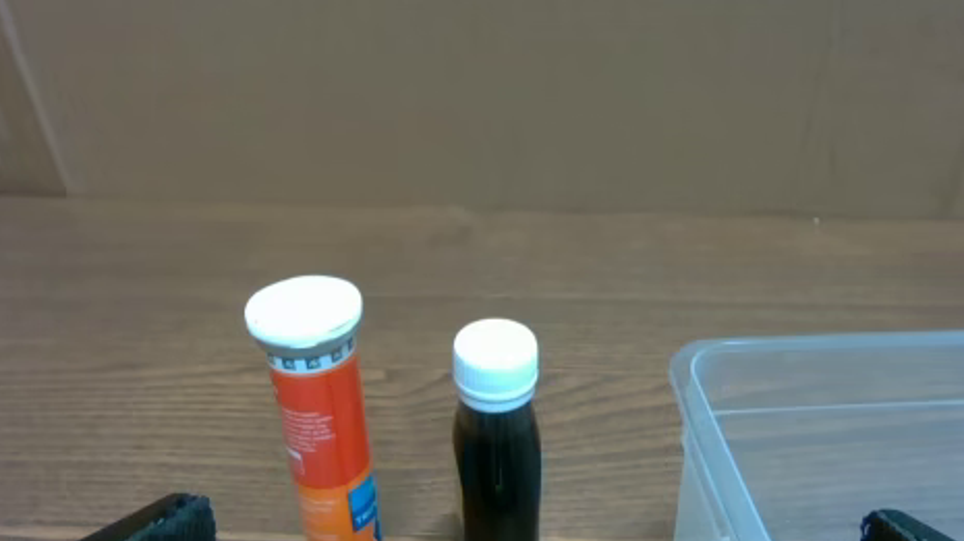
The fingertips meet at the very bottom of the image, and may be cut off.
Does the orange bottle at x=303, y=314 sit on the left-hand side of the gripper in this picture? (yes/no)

yes

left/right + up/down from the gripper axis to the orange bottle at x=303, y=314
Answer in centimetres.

6.8 left, 2.0 down

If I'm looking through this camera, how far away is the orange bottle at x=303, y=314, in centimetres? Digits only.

19.9

